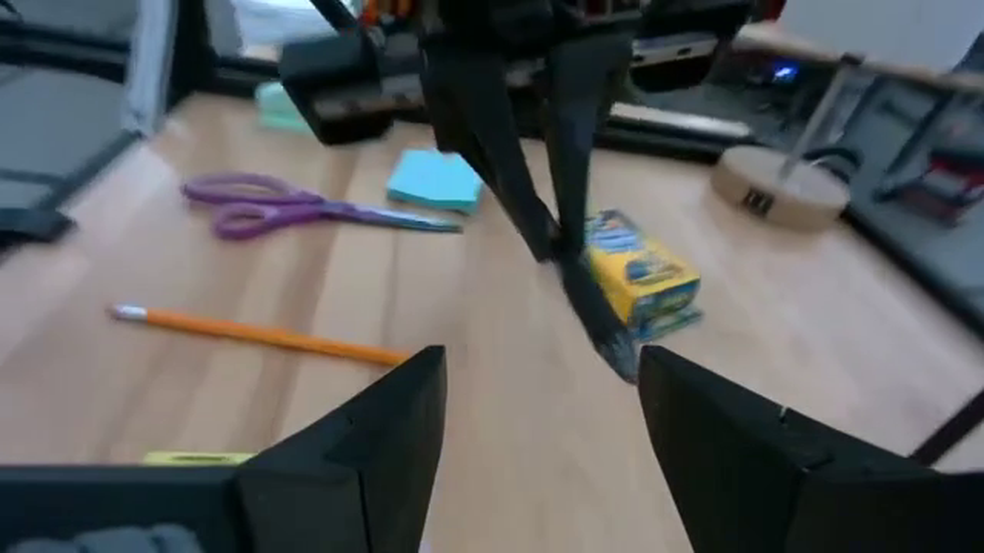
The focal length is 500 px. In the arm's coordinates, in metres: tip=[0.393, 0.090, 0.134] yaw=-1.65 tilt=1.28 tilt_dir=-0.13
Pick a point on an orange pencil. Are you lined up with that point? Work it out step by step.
Orange pencil: at (186, 323)
Where the gripper would land if it went straight down: below the picture
Offset right in the picture ~ -0.162 m
Offset up in the picture ~ 0.129 m
Picture right, in the arm's axes = (cos(yaw), sin(yaw)) = (cos(-1.65), sin(-1.65)) = (-0.079, -0.997)
Picture up, in the arm's axes = (-sin(yaw), cos(yaw)) = (0.997, -0.079)
Move = offset right * picture right + offset up * picture up = -0.162 * (-0.079, -0.997) + 0.129 * (0.997, -0.079) = (0.141, 0.151) m
Target = tip + move = (0.393, 0.090) + (0.141, 0.151) = (0.534, 0.241) m
Distance to move = sqrt(0.141**2 + 0.151**2) = 0.207 m
Lined up (within 0.02 m)? 0.207 >= 0.02, so no
